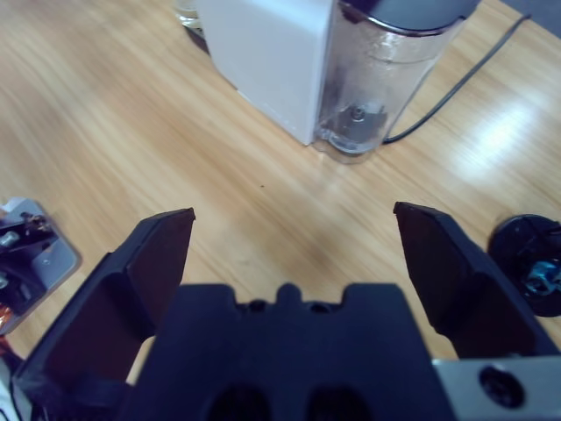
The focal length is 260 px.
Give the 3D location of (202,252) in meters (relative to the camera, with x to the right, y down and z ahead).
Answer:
(-0.093, 0.032, 0.284)

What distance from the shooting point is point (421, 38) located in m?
0.157

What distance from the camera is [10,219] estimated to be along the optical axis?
0.288 metres

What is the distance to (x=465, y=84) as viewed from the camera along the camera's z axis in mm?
349

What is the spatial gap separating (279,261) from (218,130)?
0.603 feet

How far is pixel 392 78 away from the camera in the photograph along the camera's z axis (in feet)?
0.627

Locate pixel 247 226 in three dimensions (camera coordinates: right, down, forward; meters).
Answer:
(-0.045, 0.004, 0.293)

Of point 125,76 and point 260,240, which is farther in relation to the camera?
point 125,76

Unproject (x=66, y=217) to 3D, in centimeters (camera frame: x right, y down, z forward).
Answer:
(-25.4, -0.7, 29.6)

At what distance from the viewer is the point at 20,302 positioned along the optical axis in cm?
25.5

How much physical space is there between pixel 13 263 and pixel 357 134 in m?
0.368

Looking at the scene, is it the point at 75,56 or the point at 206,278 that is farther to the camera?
the point at 75,56

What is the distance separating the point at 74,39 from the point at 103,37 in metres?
0.047

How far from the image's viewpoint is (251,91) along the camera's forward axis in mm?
319

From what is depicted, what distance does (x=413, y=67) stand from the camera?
0.597 ft

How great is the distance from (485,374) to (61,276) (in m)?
0.354

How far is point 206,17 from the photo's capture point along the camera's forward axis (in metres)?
0.277

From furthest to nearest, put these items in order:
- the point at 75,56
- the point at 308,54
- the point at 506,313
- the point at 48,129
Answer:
1. the point at 75,56
2. the point at 48,129
3. the point at 308,54
4. the point at 506,313

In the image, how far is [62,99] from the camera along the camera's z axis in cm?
34.4

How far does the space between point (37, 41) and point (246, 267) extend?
0.482 metres

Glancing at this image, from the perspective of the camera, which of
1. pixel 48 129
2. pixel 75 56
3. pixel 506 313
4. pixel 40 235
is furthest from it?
pixel 75 56

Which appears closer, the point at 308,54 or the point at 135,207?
the point at 308,54

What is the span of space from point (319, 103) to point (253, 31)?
86 mm
